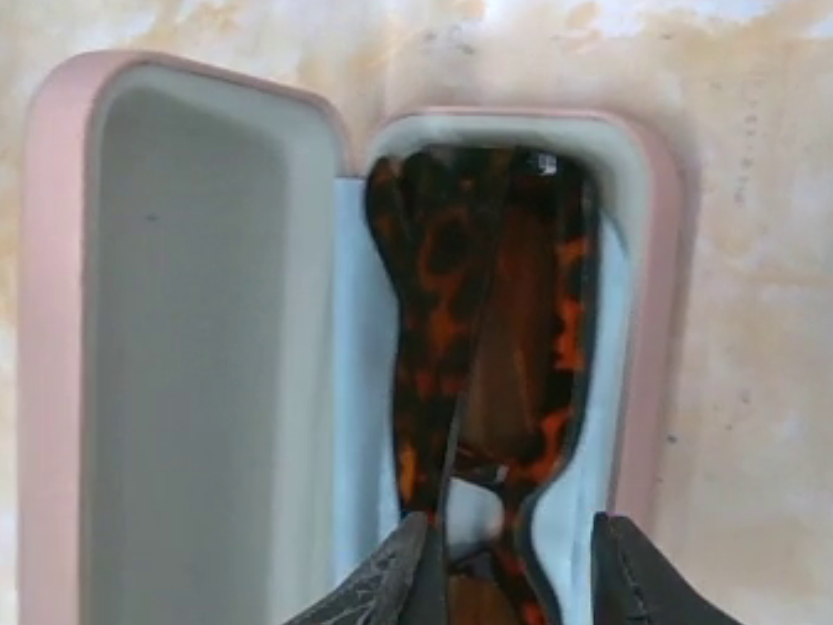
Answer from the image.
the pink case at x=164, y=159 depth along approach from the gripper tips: 4.5 centimetres.
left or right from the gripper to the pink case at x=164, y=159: Left.
